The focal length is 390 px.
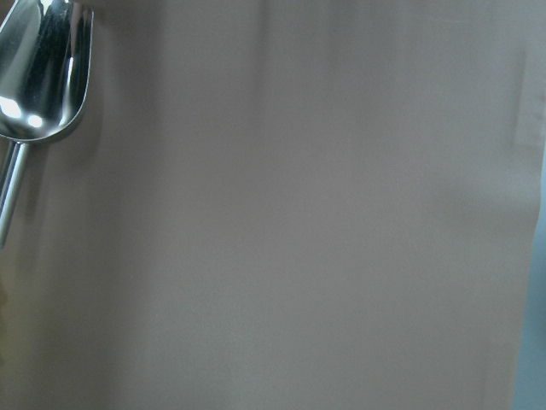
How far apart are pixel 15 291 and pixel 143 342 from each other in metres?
0.137

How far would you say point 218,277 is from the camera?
1.317 ft

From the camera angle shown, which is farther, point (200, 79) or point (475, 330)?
point (475, 330)

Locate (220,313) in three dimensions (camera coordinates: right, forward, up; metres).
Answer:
(-0.055, 0.404, -0.112)

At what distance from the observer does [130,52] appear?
15.16 inches

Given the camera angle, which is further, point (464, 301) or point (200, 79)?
point (464, 301)

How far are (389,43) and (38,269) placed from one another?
41.7 cm

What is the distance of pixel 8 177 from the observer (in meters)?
0.340

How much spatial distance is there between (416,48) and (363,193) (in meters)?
0.156

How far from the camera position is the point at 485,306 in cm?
41.8

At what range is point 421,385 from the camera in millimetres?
419

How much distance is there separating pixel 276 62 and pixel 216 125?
3.43 inches

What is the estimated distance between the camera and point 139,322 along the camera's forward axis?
1.314 ft

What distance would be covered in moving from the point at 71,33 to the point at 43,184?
145mm

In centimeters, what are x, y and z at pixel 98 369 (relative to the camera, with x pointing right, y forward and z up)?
(-17.9, 40.2, -16.9)

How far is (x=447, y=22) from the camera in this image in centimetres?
39.9

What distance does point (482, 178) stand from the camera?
41.0cm

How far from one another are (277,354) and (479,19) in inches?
15.78

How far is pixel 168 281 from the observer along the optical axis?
1.310ft

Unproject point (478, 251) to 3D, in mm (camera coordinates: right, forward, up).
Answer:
(214, 414, -50)
